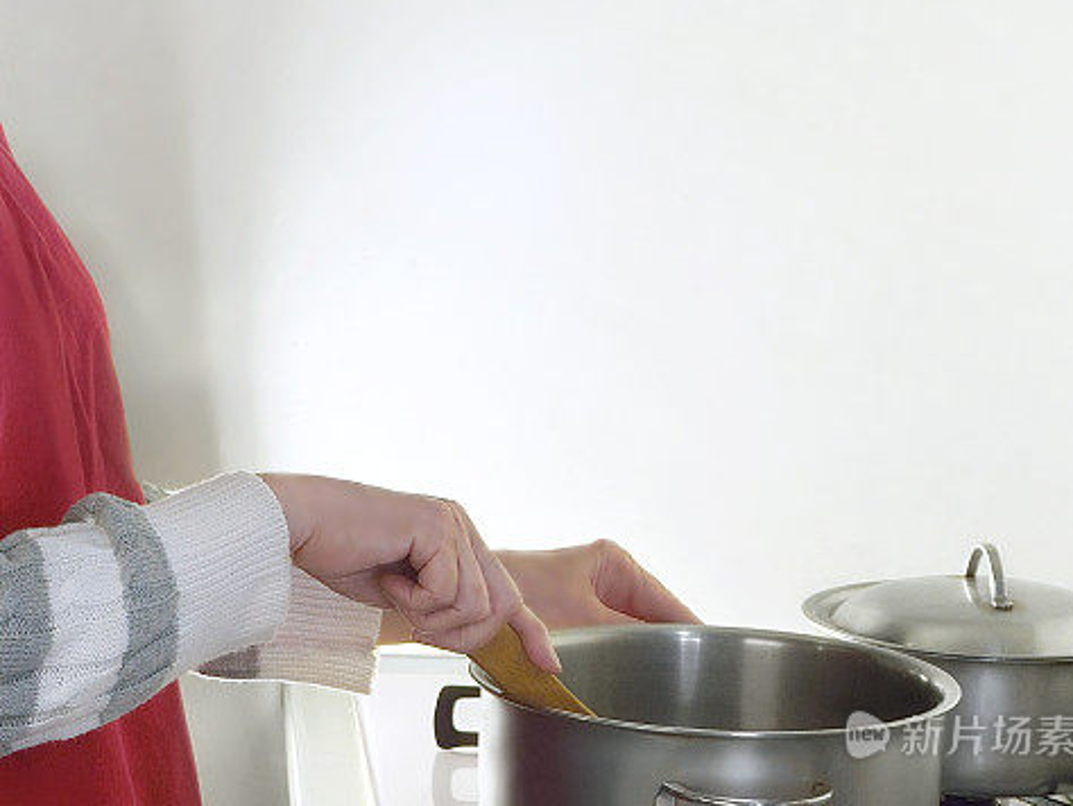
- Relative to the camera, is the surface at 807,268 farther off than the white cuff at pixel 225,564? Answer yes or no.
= Yes.
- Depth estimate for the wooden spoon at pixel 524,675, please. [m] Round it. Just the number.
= 1.47
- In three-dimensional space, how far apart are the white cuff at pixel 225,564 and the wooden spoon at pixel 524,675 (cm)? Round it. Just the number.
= 22
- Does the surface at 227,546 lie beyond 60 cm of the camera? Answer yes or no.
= Yes.
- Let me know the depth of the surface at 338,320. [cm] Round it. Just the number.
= 214
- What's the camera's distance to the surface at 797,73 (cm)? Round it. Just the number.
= 215
